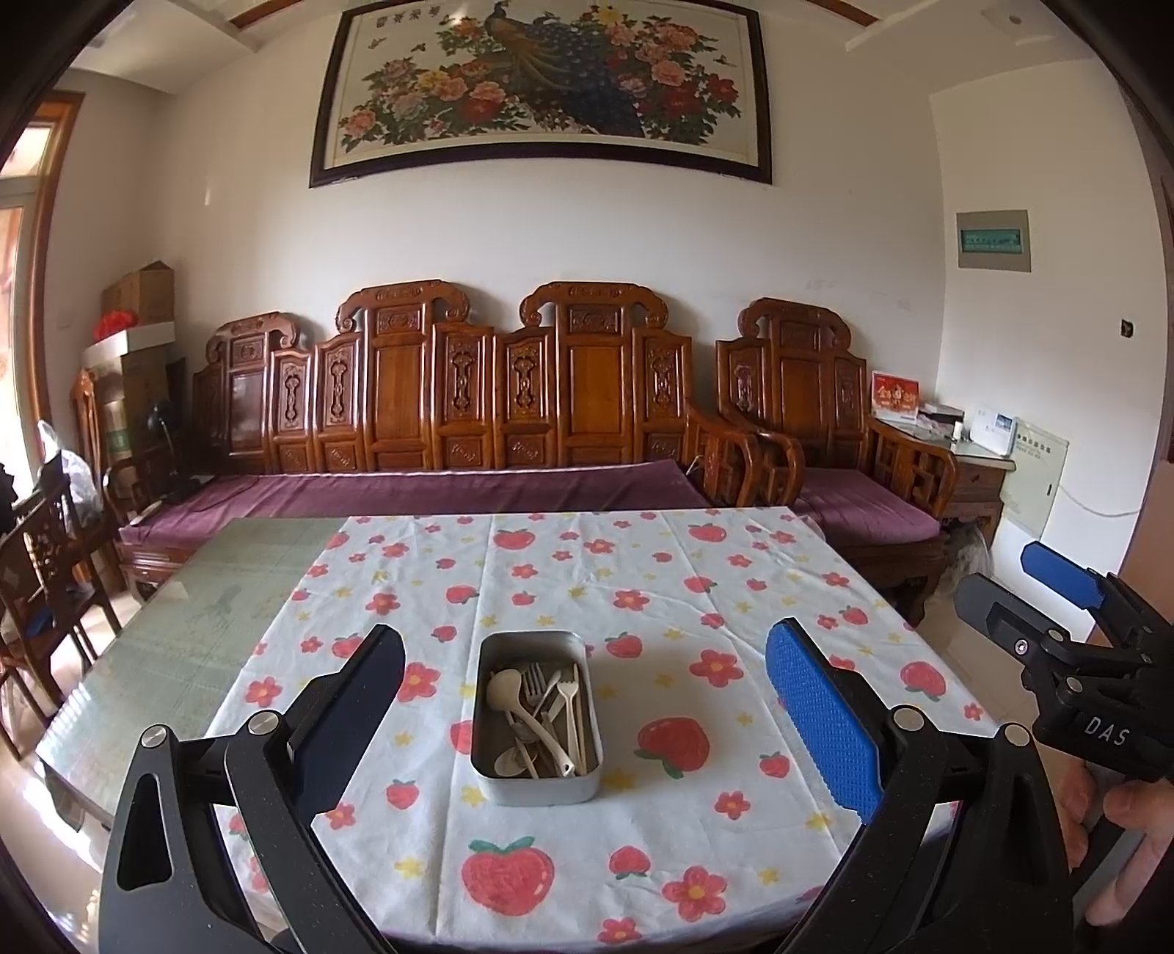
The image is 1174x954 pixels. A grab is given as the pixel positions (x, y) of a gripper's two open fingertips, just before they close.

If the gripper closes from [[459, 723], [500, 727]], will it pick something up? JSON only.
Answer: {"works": true}

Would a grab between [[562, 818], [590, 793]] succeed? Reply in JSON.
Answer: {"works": false, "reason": "finger_hits_object"}

